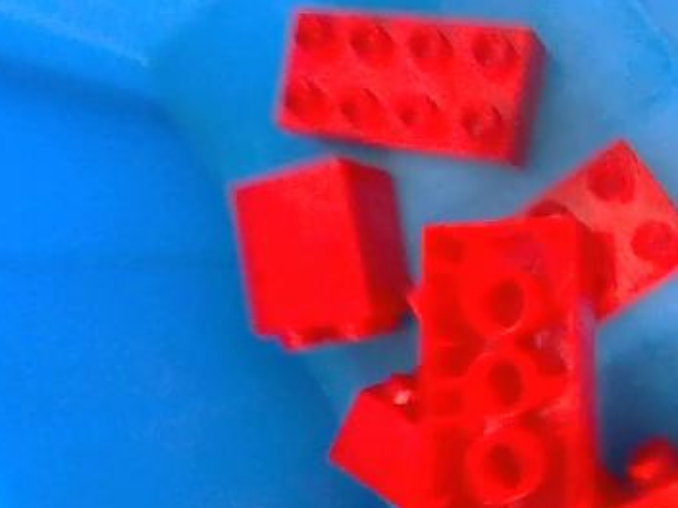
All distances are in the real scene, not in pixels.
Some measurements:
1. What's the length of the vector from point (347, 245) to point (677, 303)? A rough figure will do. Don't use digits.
Eight centimetres
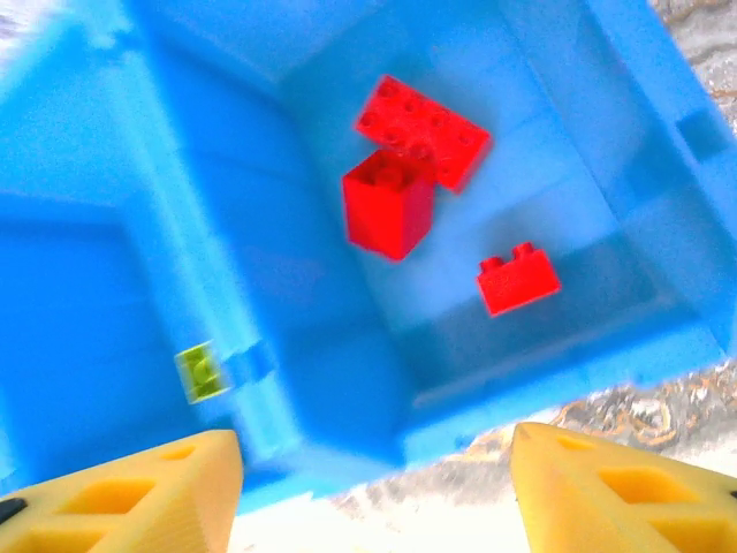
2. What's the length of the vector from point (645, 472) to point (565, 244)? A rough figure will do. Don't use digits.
Sixteen centimetres
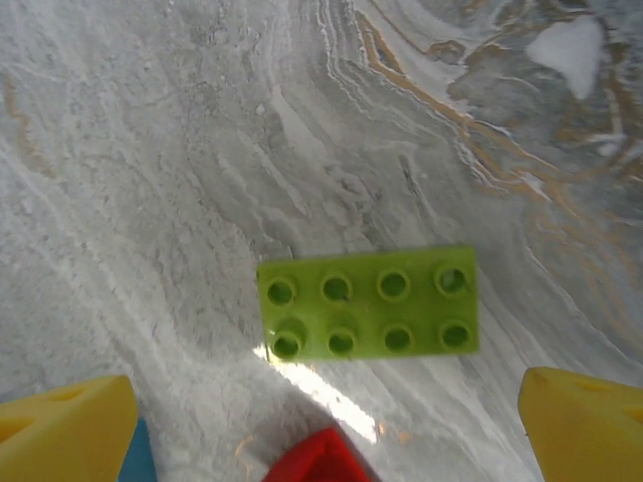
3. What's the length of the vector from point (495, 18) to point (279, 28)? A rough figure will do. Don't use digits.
Six centimetres
